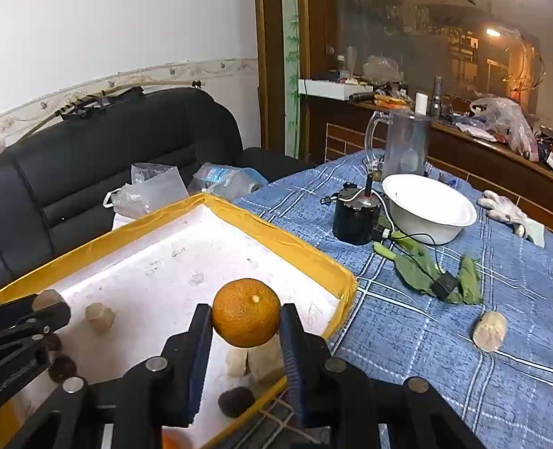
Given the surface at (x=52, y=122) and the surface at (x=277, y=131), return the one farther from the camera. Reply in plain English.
It's the surface at (x=277, y=131).
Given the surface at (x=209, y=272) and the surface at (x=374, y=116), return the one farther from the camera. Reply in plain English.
It's the surface at (x=374, y=116).
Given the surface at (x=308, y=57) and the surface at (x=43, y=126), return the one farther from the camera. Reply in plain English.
It's the surface at (x=308, y=57).
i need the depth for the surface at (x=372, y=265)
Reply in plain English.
Roughly 12.0 inches.
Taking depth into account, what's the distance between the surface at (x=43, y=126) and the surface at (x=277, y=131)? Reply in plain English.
I get 42.9 inches.
